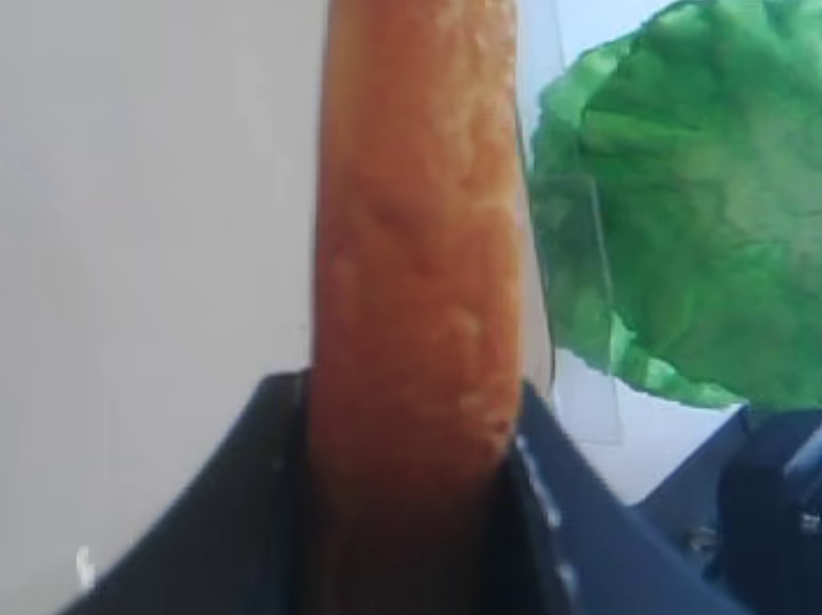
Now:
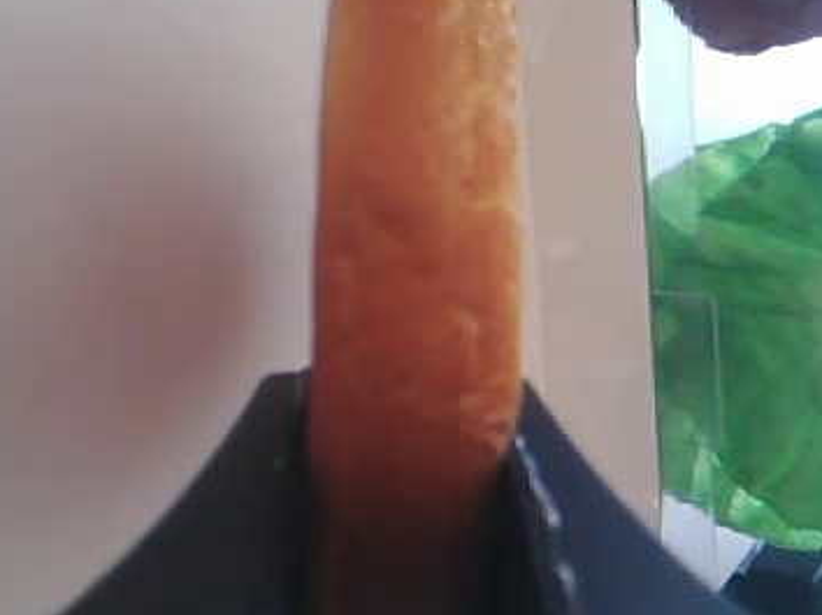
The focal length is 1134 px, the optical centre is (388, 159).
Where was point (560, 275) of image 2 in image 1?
hidden
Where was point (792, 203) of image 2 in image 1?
[660, 90]
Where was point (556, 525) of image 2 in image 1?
on the gripper
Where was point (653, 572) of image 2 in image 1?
on the gripper
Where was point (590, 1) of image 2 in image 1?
out of view
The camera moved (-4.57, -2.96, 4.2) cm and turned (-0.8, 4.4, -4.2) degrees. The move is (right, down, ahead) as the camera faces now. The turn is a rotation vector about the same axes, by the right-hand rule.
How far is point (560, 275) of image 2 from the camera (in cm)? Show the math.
In image 1: hidden, so can't triangulate
Depth ≈ 25.9 cm
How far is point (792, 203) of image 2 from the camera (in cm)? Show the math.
In image 1: (660, 90)
Lens distortion: small
Corrected for the turn = (660, 90) rotated by (0.8, -4.4, 4.2) degrees = (574, 92)
Shift in x = 574 - 792 = -218 px
Pixels from centre = 574 - 388 = 186 px
Depth = (focal length × move right - pixels from centre × move ahead) / shift = (1134 × (-4.57) - 186 × 4.2) / (-218) = (-5182.38 - 781.2) / (-218) = -5963.58 / (-218) = 27.4 cm
